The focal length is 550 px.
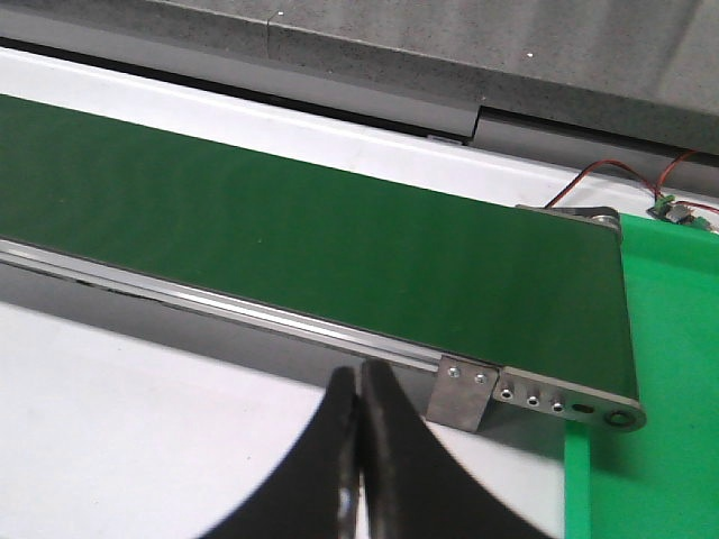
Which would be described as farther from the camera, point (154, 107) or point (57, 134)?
point (154, 107)

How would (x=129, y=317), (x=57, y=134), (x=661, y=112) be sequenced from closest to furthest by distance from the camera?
(x=129, y=317), (x=57, y=134), (x=661, y=112)

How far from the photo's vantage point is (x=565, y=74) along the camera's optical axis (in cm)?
52.0

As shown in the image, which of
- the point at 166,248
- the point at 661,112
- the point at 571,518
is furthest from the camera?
the point at 661,112

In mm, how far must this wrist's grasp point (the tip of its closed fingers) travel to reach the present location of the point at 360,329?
207

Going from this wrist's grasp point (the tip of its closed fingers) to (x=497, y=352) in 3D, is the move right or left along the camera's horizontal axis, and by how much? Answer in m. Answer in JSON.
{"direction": "right", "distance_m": 0.078}

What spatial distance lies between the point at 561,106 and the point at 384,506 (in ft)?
1.706

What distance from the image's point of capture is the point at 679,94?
510mm

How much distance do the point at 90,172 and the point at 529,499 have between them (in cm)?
36.4

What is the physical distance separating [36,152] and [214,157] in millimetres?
127

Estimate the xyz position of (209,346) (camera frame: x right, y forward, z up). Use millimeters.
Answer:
(-99, 376, -61)

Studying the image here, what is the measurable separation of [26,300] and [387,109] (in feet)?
1.244

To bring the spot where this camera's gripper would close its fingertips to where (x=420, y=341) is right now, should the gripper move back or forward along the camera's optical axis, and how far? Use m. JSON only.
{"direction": "forward", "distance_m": 0.204}

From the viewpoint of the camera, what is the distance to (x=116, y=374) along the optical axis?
36.5 centimetres

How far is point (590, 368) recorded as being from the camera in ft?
1.030

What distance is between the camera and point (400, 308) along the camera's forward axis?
0.336 meters

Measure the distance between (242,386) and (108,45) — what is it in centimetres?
45.1

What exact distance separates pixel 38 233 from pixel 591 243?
36.9cm

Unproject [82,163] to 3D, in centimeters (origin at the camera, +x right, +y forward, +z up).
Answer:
(-19.9, 40.5, 6.8)

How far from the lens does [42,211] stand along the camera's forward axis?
1.206 ft

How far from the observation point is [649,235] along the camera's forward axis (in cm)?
46.9

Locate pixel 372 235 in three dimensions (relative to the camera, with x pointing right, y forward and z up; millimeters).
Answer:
(11, 379, 15)

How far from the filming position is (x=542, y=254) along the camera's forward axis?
0.379m

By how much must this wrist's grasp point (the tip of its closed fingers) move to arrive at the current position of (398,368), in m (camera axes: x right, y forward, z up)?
(0.023, 0.225, -0.038)

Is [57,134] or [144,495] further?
[57,134]

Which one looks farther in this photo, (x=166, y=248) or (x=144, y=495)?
(x=166, y=248)

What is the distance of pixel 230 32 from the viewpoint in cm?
55.6
